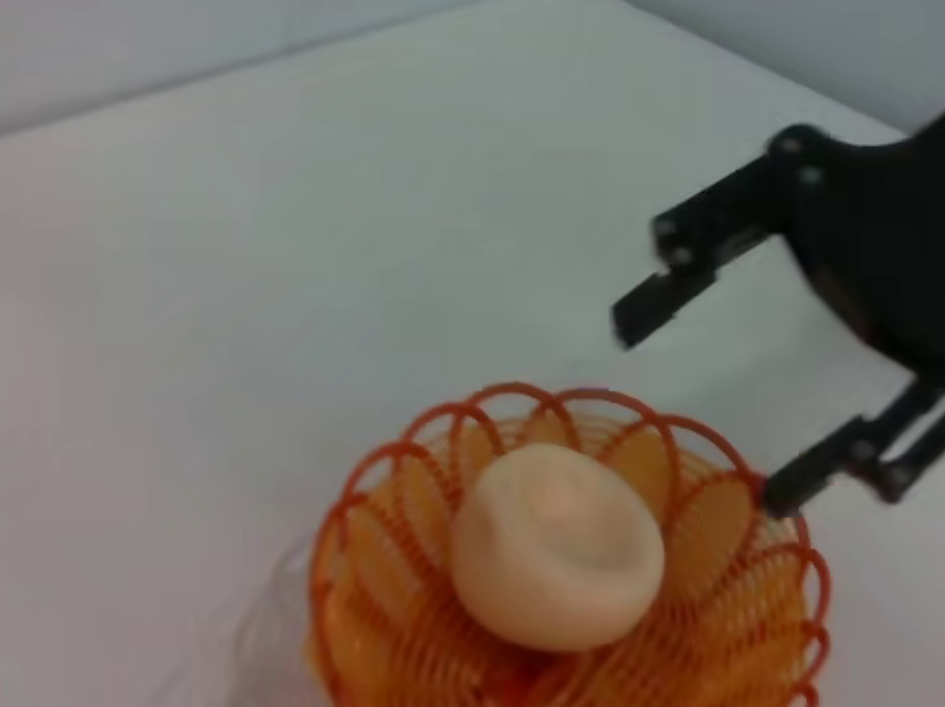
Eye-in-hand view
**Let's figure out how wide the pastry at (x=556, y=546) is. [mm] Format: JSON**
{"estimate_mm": 59}

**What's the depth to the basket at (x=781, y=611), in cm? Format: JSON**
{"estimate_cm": 35.9}

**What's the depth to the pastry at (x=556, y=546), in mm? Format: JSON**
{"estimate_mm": 333}

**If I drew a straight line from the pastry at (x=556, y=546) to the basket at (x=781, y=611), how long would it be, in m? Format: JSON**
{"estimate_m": 0.077}

